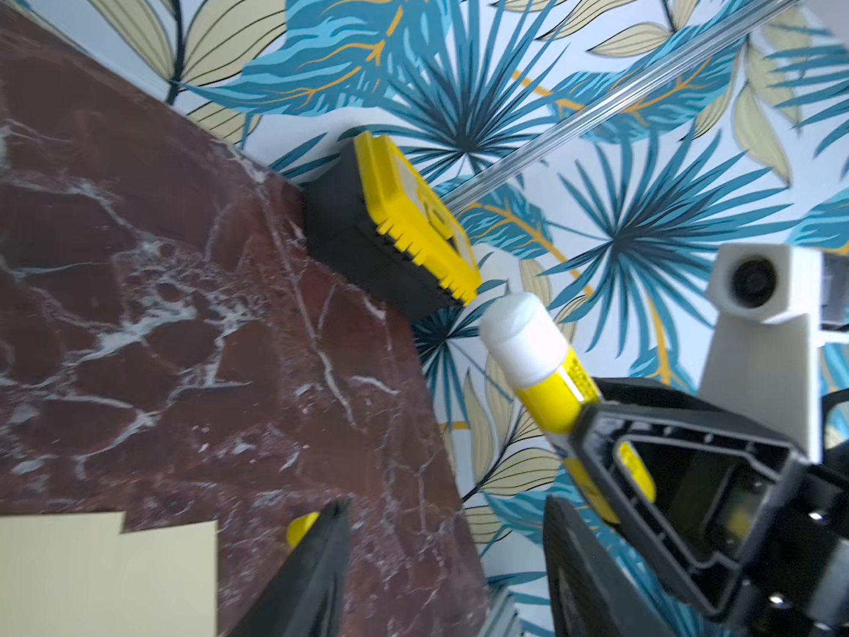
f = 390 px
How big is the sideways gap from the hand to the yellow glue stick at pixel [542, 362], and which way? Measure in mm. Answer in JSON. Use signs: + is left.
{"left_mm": -31}

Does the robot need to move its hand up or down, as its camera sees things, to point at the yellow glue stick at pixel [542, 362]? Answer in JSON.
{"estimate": "up"}

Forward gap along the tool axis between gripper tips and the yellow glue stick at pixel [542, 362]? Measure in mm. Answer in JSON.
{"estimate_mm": 40}

